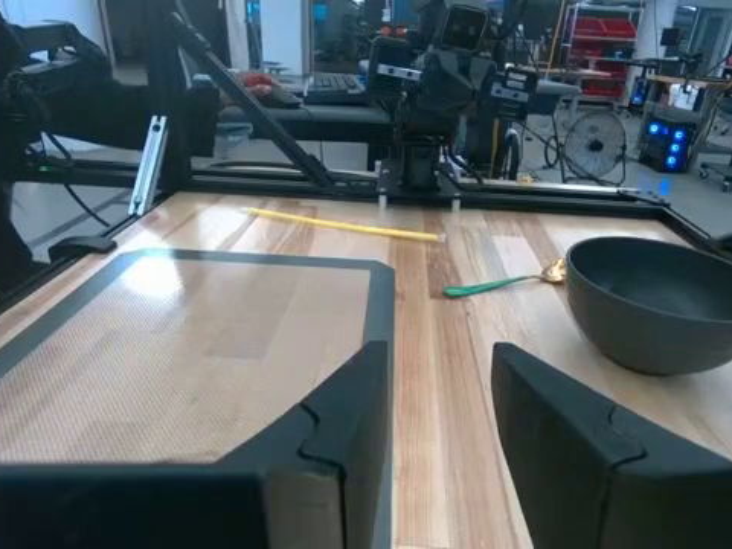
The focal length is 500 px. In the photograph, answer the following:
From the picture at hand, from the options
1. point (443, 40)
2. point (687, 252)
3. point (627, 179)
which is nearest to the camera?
point (687, 252)

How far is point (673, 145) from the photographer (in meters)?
4.440

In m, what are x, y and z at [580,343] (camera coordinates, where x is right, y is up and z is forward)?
(0.182, -0.059, 0.408)

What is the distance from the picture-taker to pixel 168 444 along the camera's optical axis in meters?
0.300

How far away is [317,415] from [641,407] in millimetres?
341

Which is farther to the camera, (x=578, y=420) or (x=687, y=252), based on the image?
(x=687, y=252)

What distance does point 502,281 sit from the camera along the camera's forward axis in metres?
0.508

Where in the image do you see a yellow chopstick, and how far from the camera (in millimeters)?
[340,226], 641 millimeters

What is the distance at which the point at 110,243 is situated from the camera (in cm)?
55.7

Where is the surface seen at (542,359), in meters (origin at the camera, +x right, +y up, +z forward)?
(0.142, -0.068, 0.388)

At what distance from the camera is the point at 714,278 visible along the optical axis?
389 mm

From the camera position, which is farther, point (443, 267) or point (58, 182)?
point (58, 182)

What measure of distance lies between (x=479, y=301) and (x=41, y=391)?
0.356 metres

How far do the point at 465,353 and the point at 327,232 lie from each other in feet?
0.946

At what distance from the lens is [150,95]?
27.29 inches

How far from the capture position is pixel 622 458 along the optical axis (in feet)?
0.188

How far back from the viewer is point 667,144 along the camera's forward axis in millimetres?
4463

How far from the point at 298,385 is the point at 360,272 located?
19.2 centimetres
